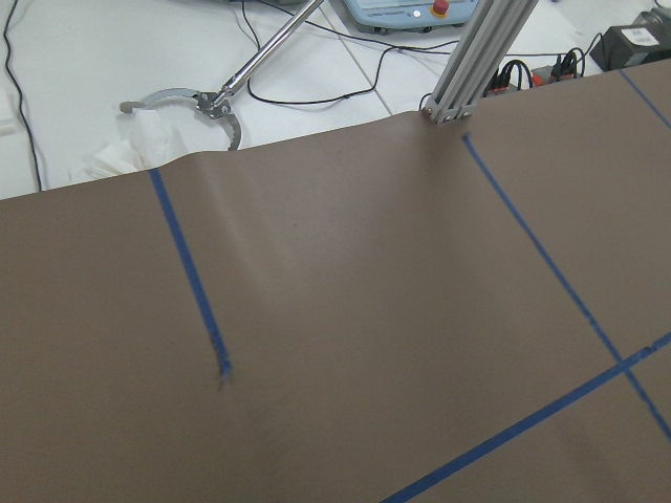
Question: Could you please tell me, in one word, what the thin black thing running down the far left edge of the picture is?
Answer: Cable

Question: Let me check the distance from pixel column 276, row 28 to the point seen at column 472, row 63.
Answer: 0.410 metres.

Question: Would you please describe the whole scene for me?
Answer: A large brown surface marked with strips of blue tape fills most of the view. Behind it is a white floor with black cables, a metal post, a metal pole with a curved grey piece at its end, and part of a pale blue device with a red button.

Question: Tell me which of pixel column 529, row 102 and pixel column 493, row 319 sits nearer to the lens.
Answer: Pixel column 493, row 319.

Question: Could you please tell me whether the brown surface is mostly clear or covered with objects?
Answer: The brown surface is mostly clear, with only strips of tape on it.

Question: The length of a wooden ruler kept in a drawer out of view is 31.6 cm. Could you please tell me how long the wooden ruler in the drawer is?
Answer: The wooden ruler is 31.6 cm long.

